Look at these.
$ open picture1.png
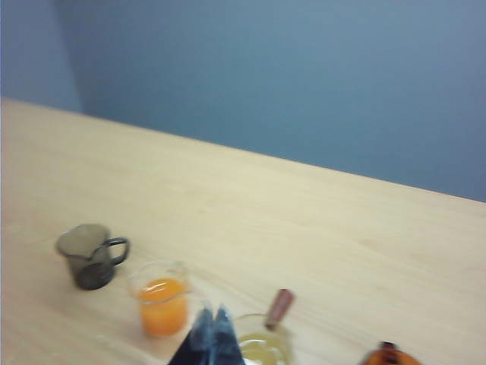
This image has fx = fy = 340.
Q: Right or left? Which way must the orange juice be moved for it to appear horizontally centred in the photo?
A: Right.
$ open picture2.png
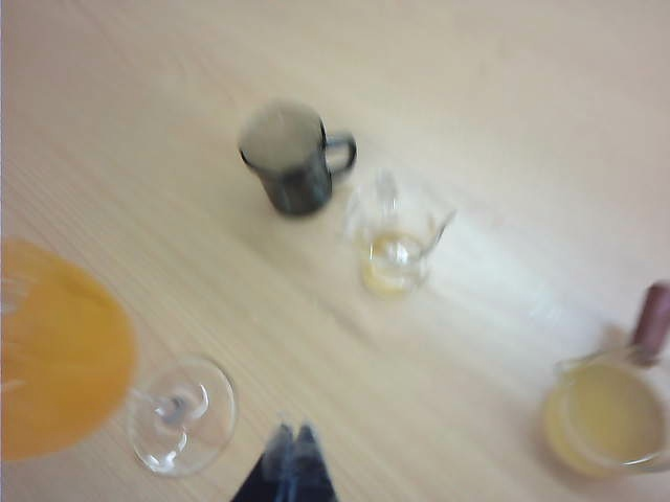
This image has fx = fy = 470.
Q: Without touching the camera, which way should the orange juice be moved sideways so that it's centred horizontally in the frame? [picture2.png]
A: Left.
